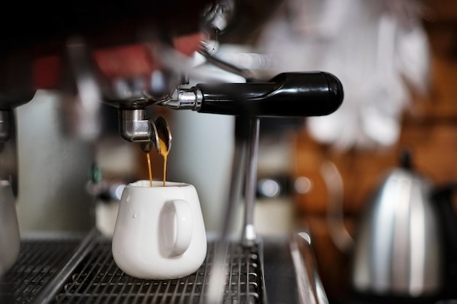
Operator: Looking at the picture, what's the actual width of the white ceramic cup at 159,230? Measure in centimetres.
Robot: roughly 7.2 cm
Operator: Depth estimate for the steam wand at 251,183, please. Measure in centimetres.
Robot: 90.1 cm from the camera.
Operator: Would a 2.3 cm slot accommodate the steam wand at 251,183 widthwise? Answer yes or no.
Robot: Yes.
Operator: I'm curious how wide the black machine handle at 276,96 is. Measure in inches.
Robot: 1.2 in, roughly.
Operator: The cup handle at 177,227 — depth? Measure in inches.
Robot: That's 28.1 in.
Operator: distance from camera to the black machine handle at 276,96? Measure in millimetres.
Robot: Depth: 752 mm.
